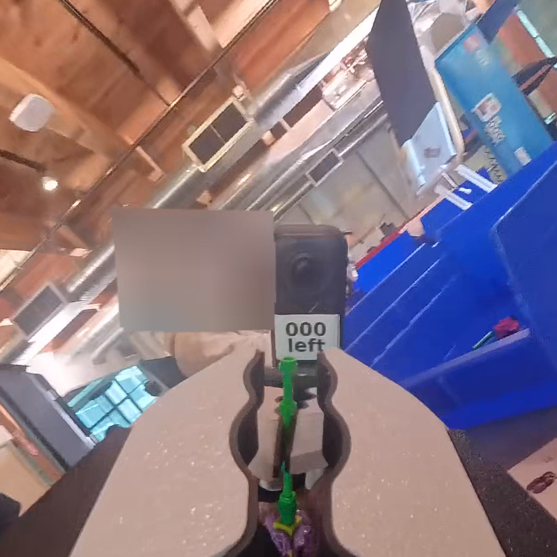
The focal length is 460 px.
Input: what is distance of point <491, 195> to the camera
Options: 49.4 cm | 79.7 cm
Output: 49.4 cm
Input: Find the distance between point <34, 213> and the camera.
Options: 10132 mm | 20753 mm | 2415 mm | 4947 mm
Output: 4947 mm
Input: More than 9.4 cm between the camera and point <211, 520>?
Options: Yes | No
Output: No
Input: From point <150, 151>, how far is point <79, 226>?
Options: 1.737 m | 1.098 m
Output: 1.098 m
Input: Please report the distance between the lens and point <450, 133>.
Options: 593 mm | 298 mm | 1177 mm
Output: 1177 mm
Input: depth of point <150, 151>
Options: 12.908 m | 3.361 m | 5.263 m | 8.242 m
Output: 5.263 m
